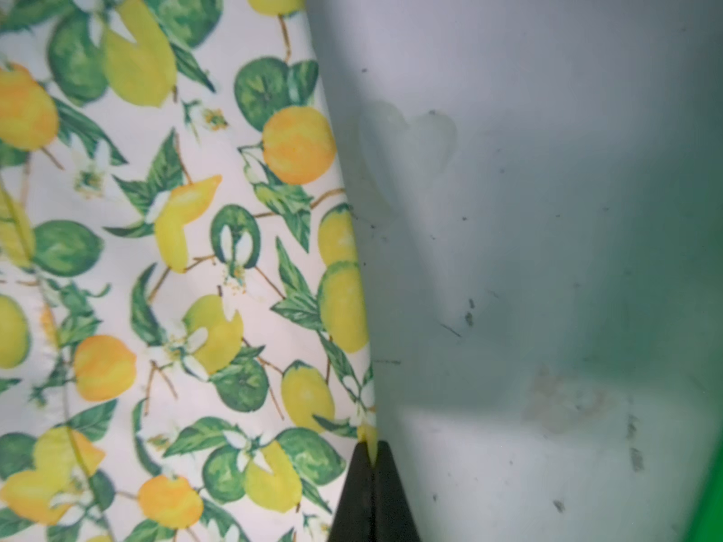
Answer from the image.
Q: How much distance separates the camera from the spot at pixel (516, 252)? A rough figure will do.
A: 11 cm.
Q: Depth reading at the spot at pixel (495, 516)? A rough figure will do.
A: 11 cm.
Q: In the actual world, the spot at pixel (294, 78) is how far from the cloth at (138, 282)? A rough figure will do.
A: 8 cm.
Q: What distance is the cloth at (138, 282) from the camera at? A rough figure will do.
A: 10 cm.
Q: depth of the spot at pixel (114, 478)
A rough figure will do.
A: 11 cm.
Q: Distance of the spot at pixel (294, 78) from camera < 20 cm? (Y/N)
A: Y.
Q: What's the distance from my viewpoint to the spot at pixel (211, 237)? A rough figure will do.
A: 10 cm.
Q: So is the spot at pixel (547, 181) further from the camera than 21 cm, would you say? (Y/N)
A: N.
